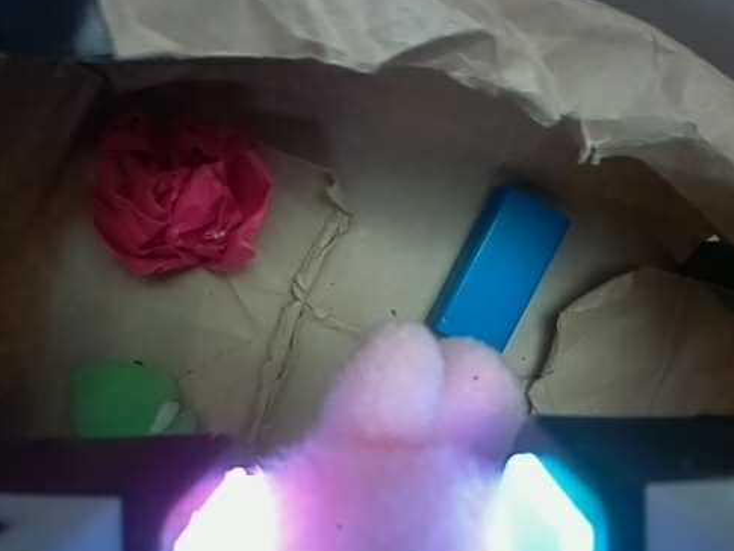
Say whether pixel (530, 227) sits closer to the lens than pixel (627, 73) does.
no
Along the viewing direction, how far away is pixel (132, 386) in inches? Roughly is fine. Write numbers in words.
eight inches
Is pixel (209, 412) more in the foreground than pixel (551, 21)?
no
